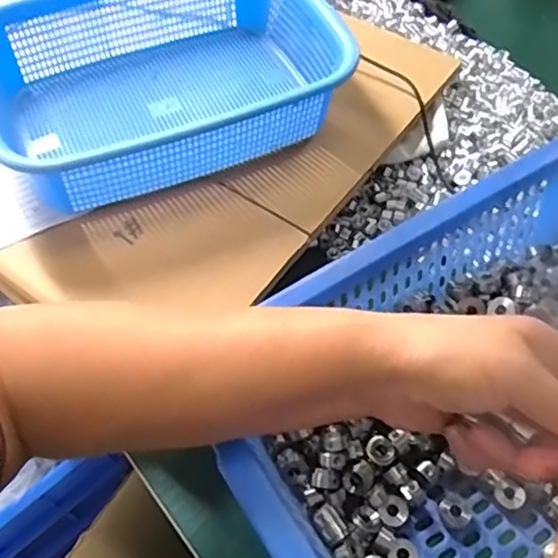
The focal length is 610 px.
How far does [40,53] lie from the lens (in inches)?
20.60

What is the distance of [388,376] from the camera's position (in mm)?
293

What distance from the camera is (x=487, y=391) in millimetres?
286

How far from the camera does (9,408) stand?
11.13 inches

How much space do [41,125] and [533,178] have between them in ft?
1.303

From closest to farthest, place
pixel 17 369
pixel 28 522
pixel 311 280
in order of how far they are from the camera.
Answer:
pixel 17 369 → pixel 311 280 → pixel 28 522

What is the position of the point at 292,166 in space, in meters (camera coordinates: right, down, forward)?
(0.010, -0.094, 0.507)

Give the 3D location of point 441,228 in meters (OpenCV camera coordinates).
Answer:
(0.109, -0.034, 0.416)

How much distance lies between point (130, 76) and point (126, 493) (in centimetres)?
39.8

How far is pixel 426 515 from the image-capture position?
0.411 metres

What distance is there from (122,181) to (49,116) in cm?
13.1

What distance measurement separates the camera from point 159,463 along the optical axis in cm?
42.8

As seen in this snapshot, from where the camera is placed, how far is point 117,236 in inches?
17.97

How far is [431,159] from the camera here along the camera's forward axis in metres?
0.547

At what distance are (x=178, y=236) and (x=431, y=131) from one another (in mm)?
252

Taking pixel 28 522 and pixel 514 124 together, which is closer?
pixel 514 124

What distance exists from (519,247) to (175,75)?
0.328 meters

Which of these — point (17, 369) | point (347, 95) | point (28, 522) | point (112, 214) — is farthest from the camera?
point (28, 522)

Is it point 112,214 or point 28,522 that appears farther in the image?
point 28,522

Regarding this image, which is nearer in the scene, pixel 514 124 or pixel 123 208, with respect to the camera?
pixel 123 208

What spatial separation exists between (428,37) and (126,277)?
16.55 inches

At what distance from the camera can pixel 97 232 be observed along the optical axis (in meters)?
0.455

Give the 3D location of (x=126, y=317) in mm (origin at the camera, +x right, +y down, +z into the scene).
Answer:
(-78, 20, 305)
